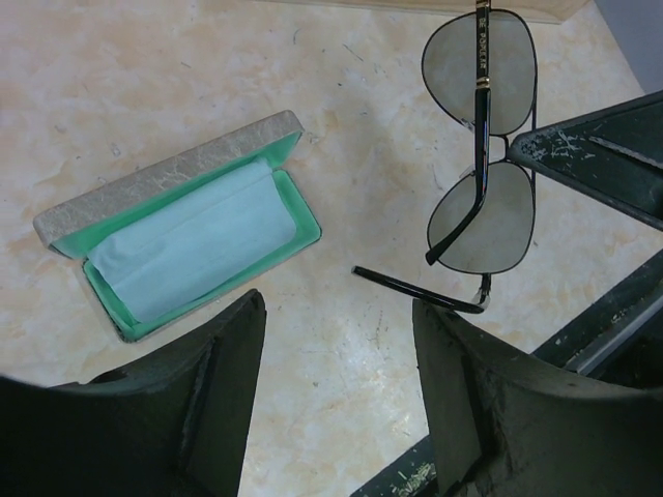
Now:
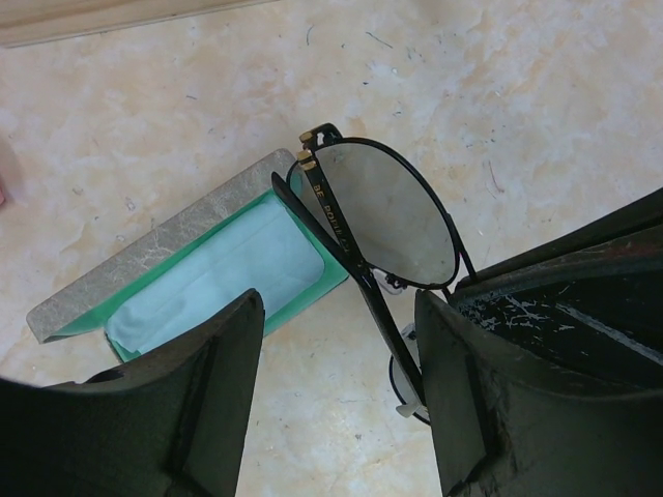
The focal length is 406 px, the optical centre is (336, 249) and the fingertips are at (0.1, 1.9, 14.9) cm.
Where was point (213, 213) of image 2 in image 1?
[229, 151]
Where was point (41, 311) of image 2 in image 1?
[54, 213]
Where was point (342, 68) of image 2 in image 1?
[321, 69]
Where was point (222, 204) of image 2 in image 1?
[237, 145]
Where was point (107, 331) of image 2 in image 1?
[91, 259]
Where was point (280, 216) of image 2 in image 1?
[263, 179]
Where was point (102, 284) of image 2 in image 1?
[118, 197]
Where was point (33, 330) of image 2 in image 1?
[40, 232]
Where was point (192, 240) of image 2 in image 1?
[206, 172]
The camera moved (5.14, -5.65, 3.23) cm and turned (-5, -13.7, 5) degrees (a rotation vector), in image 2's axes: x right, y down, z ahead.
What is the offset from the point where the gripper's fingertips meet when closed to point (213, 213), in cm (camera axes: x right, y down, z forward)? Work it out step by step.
Match in image 1: (229, 151)
Lens distortion: small
Without the rotation = (229, 151) rotated by (5, 13.7, -5) degrees = (318, 122)
Parallax in x = 318 − 213 = 105 px
Pixels from centre = 318 − 336 = -18 px
Depth = (focal length × move right − pixels from centre × move ahead) ÷ parallax = (406 × 5.14 − (-18) × 3.23) ÷ 105 = (2086.84 − (-58.14)) ÷ 105 = 2144.98 ÷ 105 = 20.4 cm
Right of the camera = (x − centre x) × depth ÷ focal length = (213 − 336) × 20.4 ÷ 406 = -6.2 cm
Down from the camera = (y − centre y) × depth ÷ focal length = (213 − 249) × 20.4 ÷ 406 = -1.8 cm
From the fingertips = (right, down, depth) − fingertips = (-6.2, -1.8, 20.4) − (0.1, 1.9, 14.9) = (-6.3, -3.7, 5.5) cm
Between the fingers? no
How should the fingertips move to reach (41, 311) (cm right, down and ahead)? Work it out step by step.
Match in image 1: (54, 213)
Lens distortion: small
Without the rotation = (54, 213) rotated by (5, 13.7, -5) degrees = (175, 202)
Parallax in x = 175 − 41 = 134 px
Pixels from centre = 175 − 336 = -161 px
Depth = (focal length × move right − pixels from centre × move ahead) ÷ parallax = (406 × 5.14 − (-161) × 3.23) ÷ 134 = (2086.84 − (-520.03)) ÷ 134 = 2606.87 ÷ 134 = 19.5 cm
Right of the camera ≈ -14.4 cm
Down from the camera ≈ 3.0 cm
From the fingertips = (right, down, depth) − fingertips = (-14.4, 3.0, 19.5) − (0.1, 1.9, 14.9) = (-14.5, 1.1, 4.6) cm
Between the fingers? no
